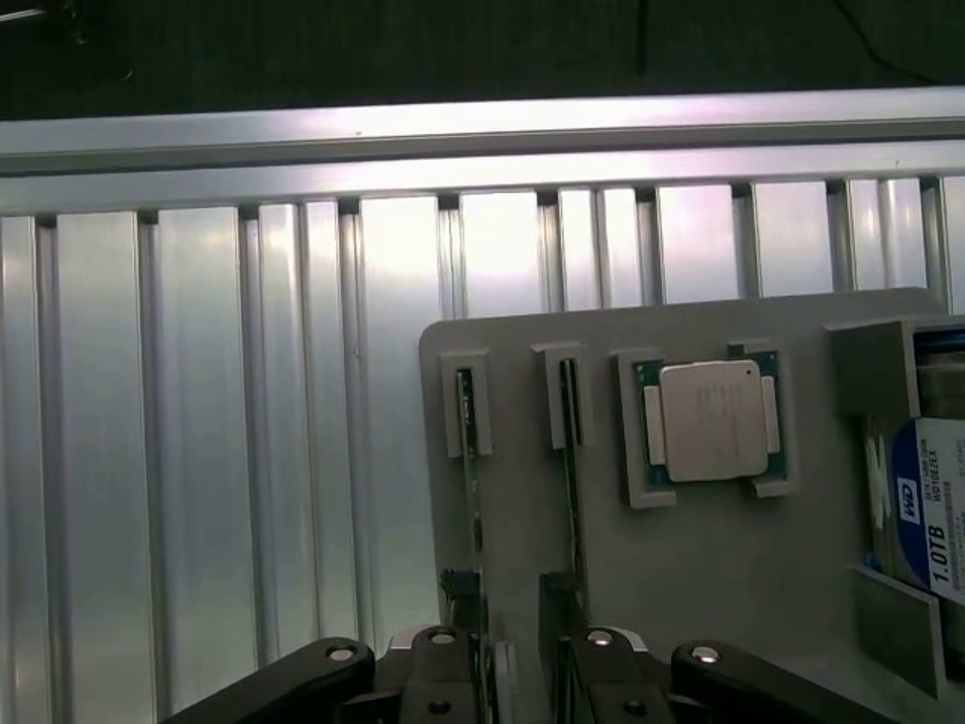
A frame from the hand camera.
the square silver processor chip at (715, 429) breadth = 38 millimetres
